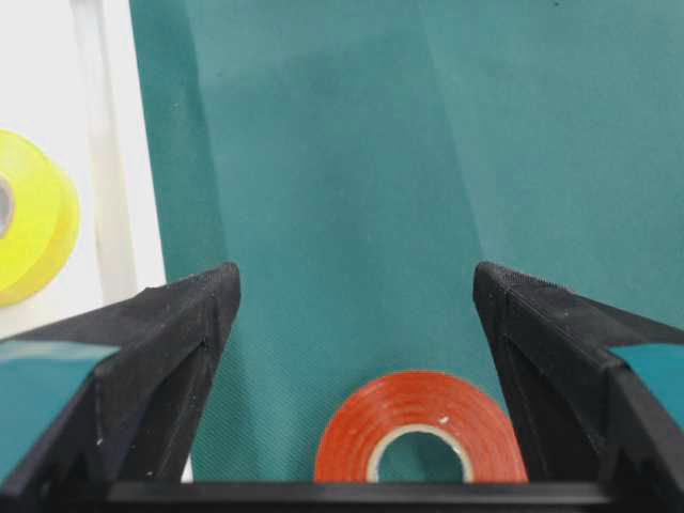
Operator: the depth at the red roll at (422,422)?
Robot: 9.5 inches
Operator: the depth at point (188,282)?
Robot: 5.6 inches
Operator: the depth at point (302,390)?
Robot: 10.5 inches
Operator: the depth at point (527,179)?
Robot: 10.9 inches
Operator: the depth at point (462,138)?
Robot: 11.2 inches
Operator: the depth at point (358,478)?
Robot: 9.4 inches
